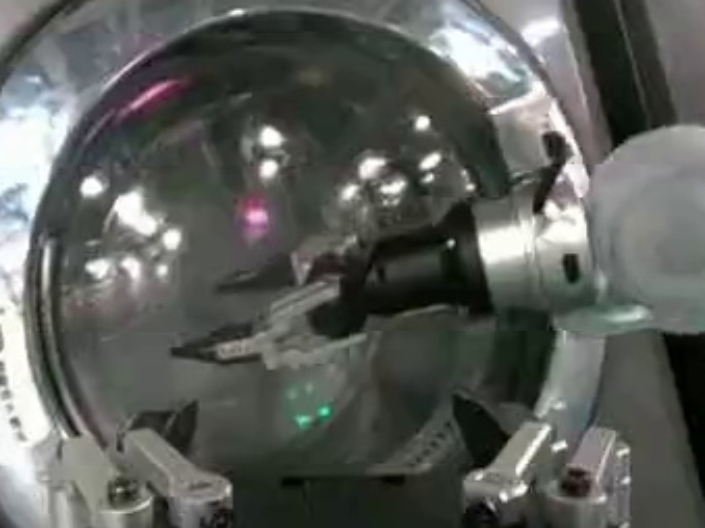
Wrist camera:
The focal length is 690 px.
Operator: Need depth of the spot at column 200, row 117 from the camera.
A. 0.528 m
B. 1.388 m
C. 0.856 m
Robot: A
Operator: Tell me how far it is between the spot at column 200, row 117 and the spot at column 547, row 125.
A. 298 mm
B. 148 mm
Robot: A
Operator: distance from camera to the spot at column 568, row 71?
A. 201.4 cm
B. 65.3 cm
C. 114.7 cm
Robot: B
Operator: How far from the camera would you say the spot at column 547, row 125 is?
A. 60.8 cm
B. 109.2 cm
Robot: A
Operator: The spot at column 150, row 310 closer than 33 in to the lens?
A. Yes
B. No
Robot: A
